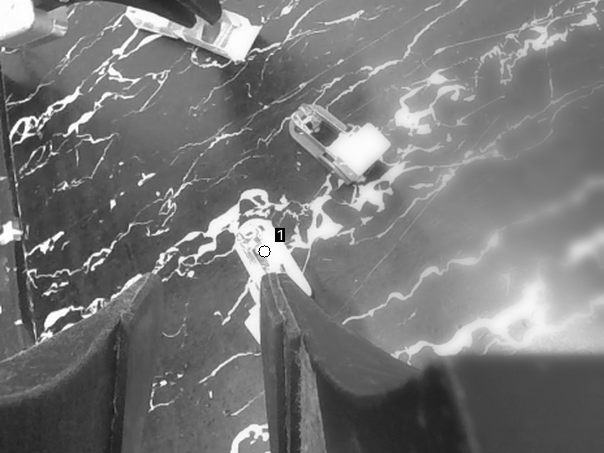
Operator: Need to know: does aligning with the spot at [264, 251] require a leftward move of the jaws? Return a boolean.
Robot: false
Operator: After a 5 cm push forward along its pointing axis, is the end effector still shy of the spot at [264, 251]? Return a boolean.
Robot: true
